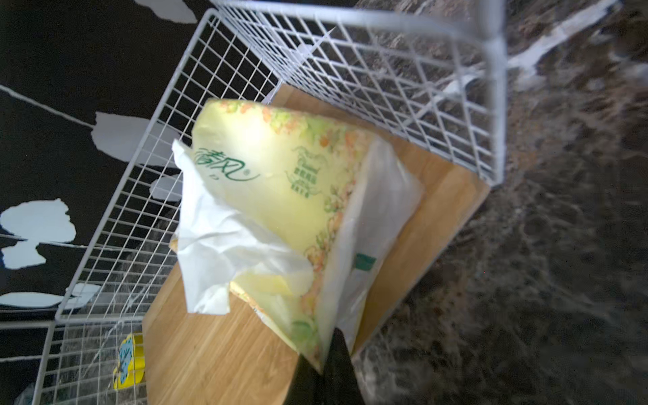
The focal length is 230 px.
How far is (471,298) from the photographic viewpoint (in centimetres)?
10.0

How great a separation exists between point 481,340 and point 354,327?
0.053 metres

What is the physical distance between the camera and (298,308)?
0.073 m

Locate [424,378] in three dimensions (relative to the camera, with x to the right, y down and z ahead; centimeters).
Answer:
(4.7, 7.2, 10.3)

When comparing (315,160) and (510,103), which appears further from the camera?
(510,103)

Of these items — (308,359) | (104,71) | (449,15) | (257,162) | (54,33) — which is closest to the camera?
(308,359)

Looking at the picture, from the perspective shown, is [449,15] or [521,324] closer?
[521,324]

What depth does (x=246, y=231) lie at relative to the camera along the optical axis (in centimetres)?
8.1

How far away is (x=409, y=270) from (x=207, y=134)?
11.5 cm

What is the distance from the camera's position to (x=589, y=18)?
4.00 inches

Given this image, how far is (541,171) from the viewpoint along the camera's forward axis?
97 millimetres

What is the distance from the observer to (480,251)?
103 millimetres

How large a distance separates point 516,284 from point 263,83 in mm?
267

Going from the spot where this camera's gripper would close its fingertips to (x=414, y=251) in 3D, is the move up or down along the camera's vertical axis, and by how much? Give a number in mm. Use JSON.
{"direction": "up", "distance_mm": 31}

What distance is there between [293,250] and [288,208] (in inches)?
0.61

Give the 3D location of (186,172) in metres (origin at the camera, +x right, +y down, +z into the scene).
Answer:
(-0.059, -0.015, 0.100)

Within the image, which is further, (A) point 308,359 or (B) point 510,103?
(B) point 510,103

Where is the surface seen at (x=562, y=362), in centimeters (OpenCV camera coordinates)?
(8.7, 5.1, 8.1)

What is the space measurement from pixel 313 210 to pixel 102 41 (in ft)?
0.845

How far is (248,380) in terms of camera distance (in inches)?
5.67

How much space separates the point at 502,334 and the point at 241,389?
0.490ft

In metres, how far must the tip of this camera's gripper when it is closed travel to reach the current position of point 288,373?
0.054

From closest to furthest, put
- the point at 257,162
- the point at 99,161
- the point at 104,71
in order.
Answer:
1. the point at 257,162
2. the point at 104,71
3. the point at 99,161

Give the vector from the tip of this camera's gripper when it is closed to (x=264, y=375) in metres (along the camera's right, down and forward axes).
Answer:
(-0.035, 0.045, 0.043)

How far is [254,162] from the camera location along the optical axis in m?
0.097

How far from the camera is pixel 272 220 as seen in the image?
0.085 metres

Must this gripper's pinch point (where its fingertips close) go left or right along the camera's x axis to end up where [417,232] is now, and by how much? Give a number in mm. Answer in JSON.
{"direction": "right", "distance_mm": 46}
